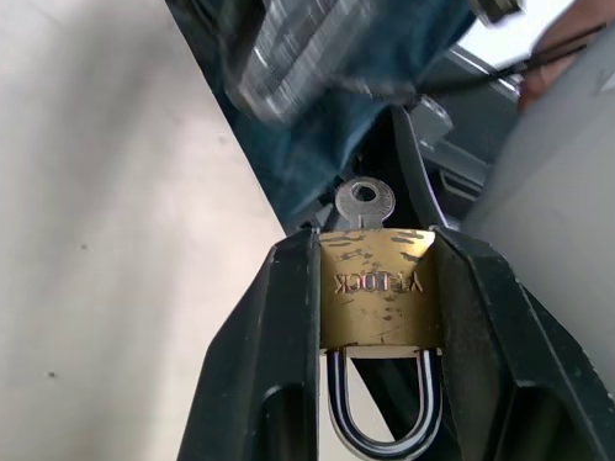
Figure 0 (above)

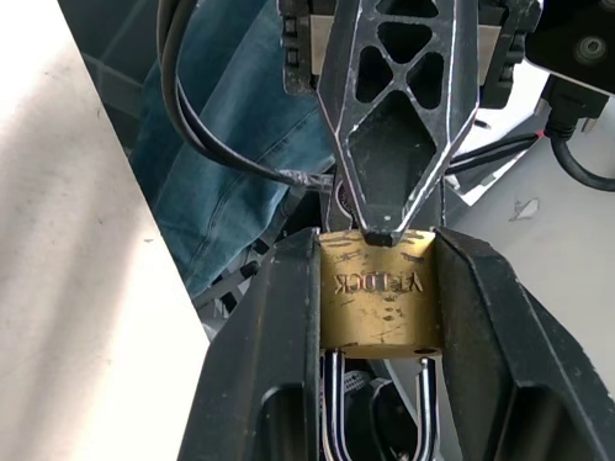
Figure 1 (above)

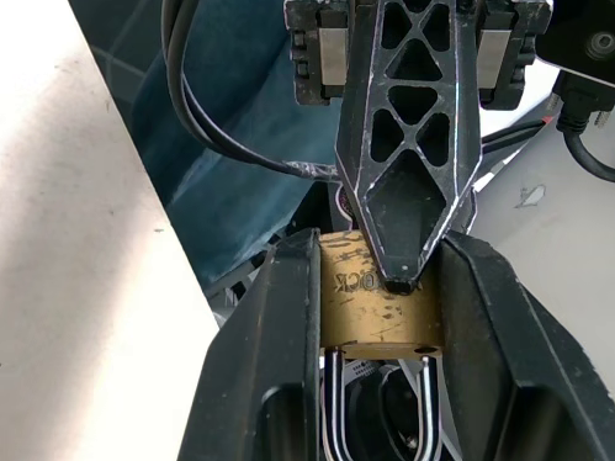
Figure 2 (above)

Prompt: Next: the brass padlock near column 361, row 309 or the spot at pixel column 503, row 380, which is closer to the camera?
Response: That's the spot at pixel column 503, row 380.

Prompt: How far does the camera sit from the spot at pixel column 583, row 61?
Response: Estimated at 144 mm.

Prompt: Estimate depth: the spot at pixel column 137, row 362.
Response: 190 mm from the camera.

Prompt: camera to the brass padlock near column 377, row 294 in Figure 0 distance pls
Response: Close to 88 mm.

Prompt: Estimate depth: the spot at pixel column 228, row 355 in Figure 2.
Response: About 67 mm from the camera.

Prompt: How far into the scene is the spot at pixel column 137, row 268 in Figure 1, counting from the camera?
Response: About 218 mm.

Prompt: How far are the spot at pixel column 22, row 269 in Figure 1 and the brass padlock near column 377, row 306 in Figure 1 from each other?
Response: The distance is about 152 mm.

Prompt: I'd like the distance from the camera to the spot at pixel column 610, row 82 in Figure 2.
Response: Close to 145 mm.

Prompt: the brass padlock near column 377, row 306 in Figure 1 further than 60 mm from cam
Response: Yep

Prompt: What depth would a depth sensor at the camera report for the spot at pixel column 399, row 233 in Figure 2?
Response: Roughly 90 mm.

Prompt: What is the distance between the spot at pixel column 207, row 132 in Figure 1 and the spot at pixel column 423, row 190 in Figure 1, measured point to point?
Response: That's roughly 127 mm.

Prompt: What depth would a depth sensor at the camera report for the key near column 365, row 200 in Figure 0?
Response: It's roughly 111 mm from the lens.

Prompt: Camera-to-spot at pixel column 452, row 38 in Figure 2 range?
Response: The depth is 101 mm.

